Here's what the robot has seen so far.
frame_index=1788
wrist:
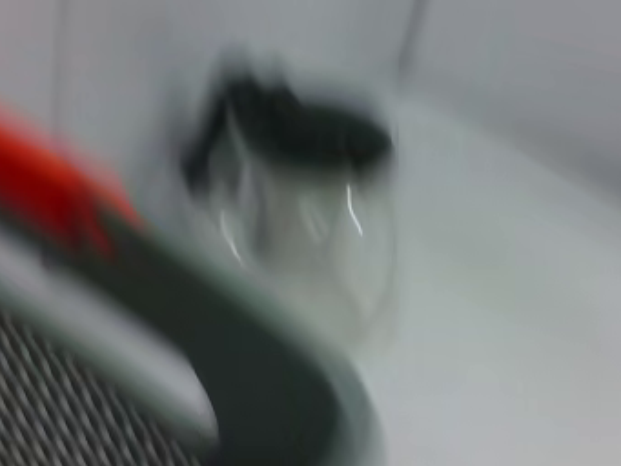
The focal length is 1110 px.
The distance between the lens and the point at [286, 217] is 61 cm.
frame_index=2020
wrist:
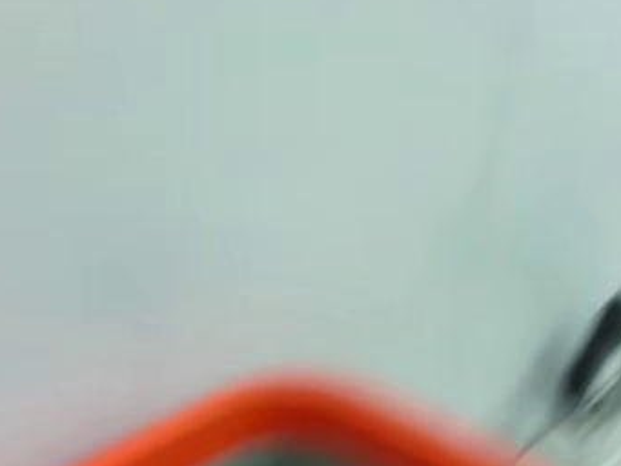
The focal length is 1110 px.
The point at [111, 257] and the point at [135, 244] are 1 cm apart.
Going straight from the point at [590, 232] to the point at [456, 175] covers 16 cm.
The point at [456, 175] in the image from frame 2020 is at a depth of 46 cm.
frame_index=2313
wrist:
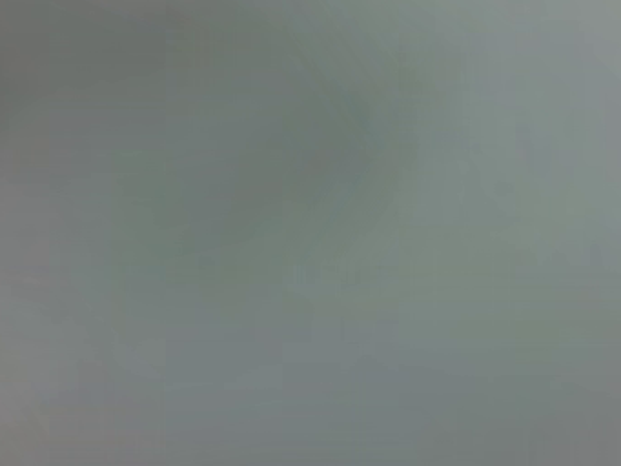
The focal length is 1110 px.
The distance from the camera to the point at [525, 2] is 17 cm.
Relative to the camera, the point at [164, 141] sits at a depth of 18 cm.
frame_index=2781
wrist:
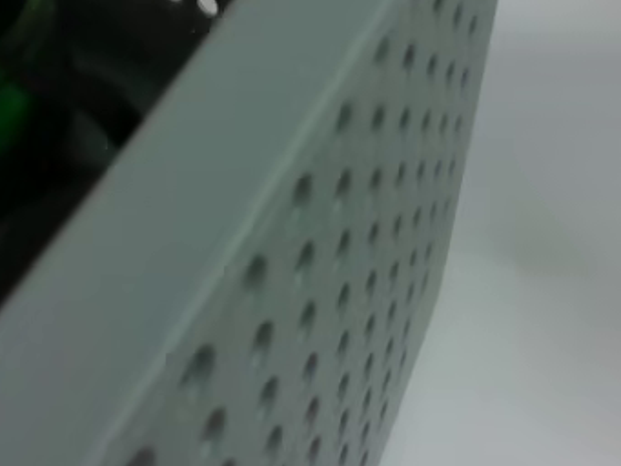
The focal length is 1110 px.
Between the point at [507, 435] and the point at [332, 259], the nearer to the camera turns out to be the point at [332, 259].
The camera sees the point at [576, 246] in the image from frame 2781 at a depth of 26 cm.
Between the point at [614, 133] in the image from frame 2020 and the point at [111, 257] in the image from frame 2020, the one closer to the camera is the point at [111, 257] in the image from frame 2020.
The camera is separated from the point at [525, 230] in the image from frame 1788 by 77 cm.
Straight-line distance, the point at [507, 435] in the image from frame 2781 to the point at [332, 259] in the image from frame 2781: 12 cm.
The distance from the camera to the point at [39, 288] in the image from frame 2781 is 6 cm.
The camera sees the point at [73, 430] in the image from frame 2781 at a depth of 6 cm.
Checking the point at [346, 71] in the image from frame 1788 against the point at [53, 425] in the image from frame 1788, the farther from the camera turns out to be the point at [346, 71] in the image from frame 1788.
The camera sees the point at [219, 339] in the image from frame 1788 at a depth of 35 cm.
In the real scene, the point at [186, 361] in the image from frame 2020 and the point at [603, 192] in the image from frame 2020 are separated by 28 cm, point to point.
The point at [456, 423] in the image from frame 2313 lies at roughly 18 cm from the camera.
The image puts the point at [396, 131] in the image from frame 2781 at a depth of 13 cm.
